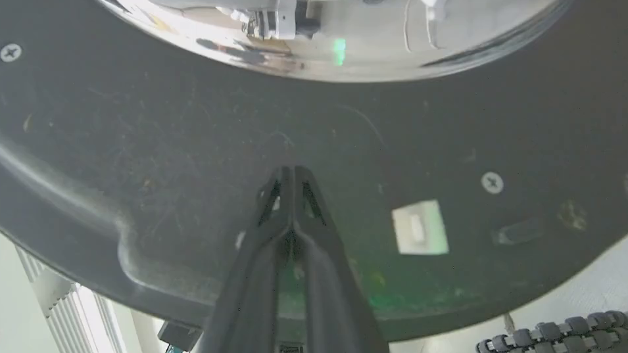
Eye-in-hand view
Can you tell how far the spot at <136, 74> is from the camera?
1. 153 mm 2. 306 mm 3. 76 mm 4. 38 mm
1. 153 mm

What's the z-distance of the spot at <135, 104> from the camera?
1. 70 mm 2. 148 mm
2. 148 mm

Is the gap between the camera and the spot at <59, 19> smaller than 90 mm?
1. No 2. Yes
1. No

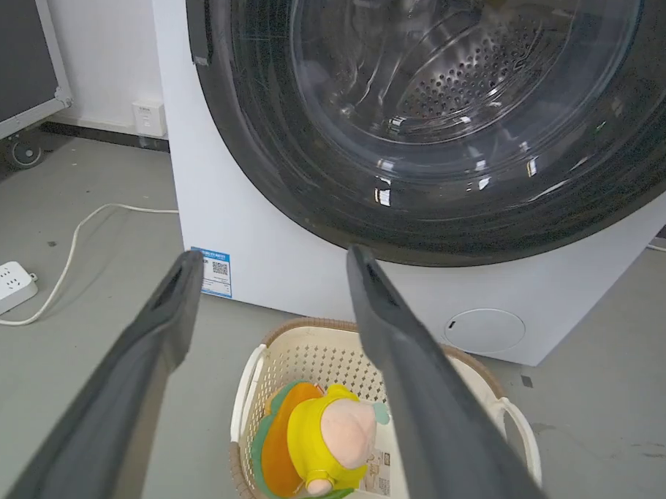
Can you tell how far the spot at <311, 283> is from the camera?
1. 569 mm 2. 147 mm 3. 289 mm
1. 569 mm

What's the z-distance of the spot at <516, 272> from the camera?
1. 502 mm 2. 734 mm
1. 502 mm

Is the gap between the camera and the spot at <134, 270> smaller than 400 mm?
1. No 2. Yes
1. No

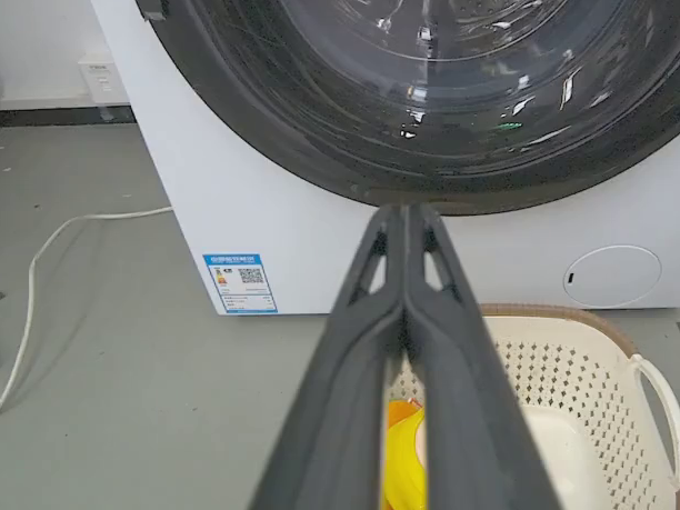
Can you tell how far the spot at <136, 497> is from the camera?
1. 223 mm 2. 630 mm 3. 375 mm 4. 132 mm
2. 630 mm

What's the z-distance of the spot at <81, 96> from the camera?
1. 648 mm 2. 1201 mm
2. 1201 mm

Is the gap between the camera and the spot at <8, 356> smaller than 1000 mm?
1. Yes 2. No
1. Yes

